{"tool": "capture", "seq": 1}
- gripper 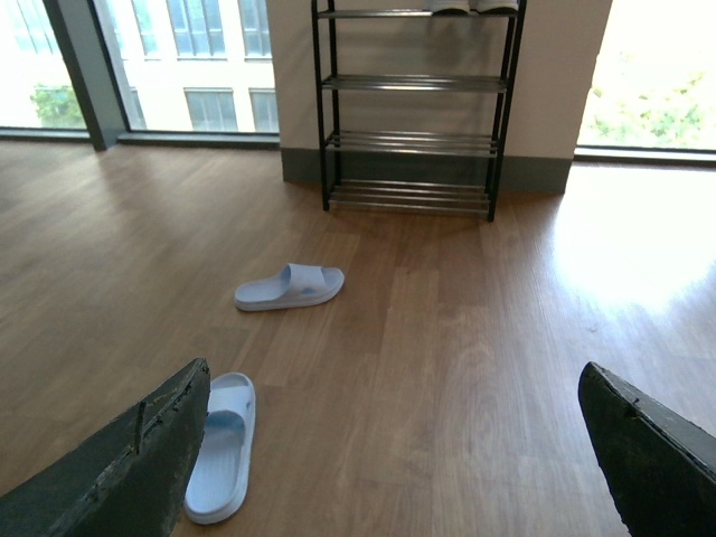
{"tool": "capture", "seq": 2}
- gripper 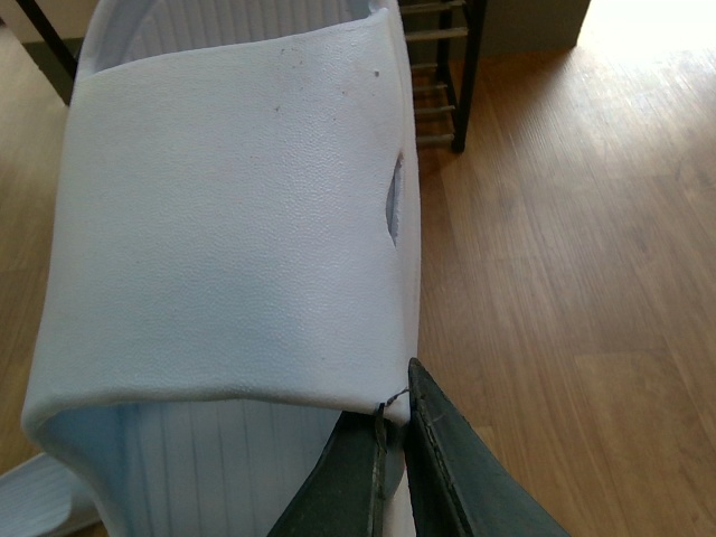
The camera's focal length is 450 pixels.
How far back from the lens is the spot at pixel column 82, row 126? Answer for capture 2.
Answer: 9.7 centimeters.
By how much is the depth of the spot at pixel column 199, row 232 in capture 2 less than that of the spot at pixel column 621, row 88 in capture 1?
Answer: 161.4 centimeters.
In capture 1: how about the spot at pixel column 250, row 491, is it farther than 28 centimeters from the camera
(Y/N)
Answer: Y.
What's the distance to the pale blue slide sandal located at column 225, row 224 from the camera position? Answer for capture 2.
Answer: 7.9 centimeters.
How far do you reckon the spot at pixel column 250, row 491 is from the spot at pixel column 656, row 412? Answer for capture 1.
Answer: 63.2 centimeters.
